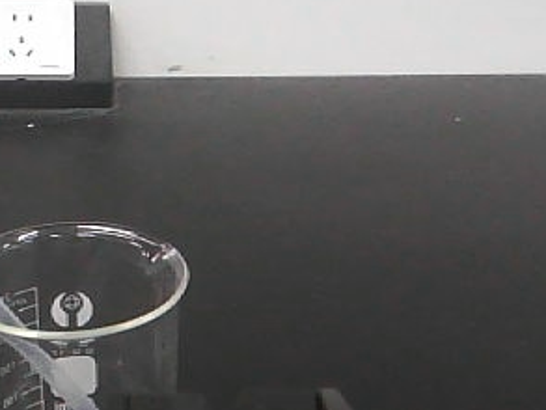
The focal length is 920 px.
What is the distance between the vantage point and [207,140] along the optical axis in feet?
2.279

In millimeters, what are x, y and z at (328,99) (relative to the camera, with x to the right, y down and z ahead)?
(48, -91, 802)

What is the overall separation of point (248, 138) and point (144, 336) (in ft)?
1.400

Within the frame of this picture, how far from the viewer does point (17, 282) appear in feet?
1.068

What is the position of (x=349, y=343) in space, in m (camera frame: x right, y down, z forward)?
(0.037, 0.067, 0.448)

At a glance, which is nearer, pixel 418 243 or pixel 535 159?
pixel 418 243

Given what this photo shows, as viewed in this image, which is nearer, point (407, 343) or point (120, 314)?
point (120, 314)

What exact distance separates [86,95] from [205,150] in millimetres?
136

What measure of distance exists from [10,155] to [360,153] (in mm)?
254

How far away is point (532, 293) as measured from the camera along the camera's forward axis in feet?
1.661

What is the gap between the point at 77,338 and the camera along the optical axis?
0.270 metres

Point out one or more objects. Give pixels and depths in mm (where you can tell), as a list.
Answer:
- transparent chemical [66, 358]
- wall socket [19, 38]: 758 mm
- black table [518, 263]: 537 mm

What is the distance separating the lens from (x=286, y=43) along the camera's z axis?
0.854 metres

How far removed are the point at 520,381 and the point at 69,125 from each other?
41.6 cm

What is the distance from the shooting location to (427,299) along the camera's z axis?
0.493m

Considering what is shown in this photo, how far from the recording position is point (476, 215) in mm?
596

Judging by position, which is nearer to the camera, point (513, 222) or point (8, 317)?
point (8, 317)

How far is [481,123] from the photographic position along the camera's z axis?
2.492 ft
